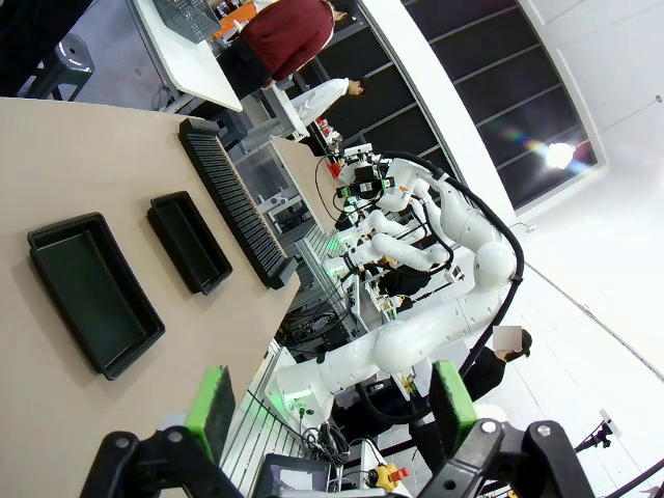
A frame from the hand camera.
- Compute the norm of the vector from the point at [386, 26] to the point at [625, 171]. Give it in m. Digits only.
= 3.64
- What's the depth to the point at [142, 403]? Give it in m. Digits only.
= 0.40
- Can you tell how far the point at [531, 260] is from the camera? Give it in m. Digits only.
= 4.04
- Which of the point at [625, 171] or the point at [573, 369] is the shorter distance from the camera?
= point at [573, 369]
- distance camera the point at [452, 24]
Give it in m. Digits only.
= 4.17
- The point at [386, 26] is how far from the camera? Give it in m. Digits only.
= 4.20
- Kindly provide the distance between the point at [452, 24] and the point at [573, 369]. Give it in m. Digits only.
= 4.35
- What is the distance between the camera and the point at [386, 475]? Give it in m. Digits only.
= 1.12
